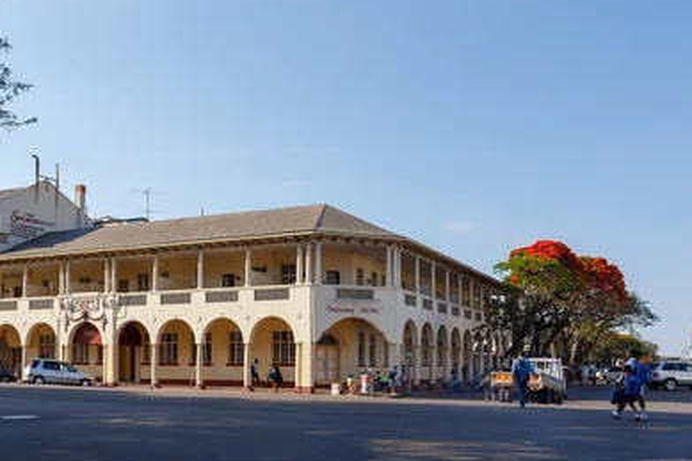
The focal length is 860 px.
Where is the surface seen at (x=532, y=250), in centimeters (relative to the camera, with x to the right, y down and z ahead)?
(1254, 134, 5864)

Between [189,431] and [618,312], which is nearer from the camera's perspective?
[189,431]

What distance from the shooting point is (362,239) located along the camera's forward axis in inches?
1607

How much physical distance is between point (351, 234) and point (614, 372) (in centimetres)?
3966

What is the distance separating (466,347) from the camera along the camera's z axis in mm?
55699

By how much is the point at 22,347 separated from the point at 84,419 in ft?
116

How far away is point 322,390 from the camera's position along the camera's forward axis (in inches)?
1620

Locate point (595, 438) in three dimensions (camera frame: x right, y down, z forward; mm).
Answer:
(4687, 3929, 16364)

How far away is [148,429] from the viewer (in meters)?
16.3

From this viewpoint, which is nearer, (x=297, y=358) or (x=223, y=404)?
(x=223, y=404)

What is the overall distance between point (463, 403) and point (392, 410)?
738 cm

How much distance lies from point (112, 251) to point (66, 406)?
23.1 meters

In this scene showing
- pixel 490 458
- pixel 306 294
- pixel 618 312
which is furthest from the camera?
pixel 618 312

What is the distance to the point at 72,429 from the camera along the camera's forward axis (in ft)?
52.4

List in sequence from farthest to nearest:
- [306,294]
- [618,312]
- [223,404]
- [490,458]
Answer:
1. [618,312]
2. [306,294]
3. [223,404]
4. [490,458]

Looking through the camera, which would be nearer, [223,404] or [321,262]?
[223,404]

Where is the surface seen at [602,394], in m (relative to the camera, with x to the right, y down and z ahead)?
(13.30, 8.53, 45.26)

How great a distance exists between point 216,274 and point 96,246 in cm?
677

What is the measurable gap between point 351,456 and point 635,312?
6790 cm

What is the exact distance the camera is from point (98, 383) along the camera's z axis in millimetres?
47195

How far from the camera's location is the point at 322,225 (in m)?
40.5

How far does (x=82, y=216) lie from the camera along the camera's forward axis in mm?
58127

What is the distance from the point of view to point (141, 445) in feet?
44.3
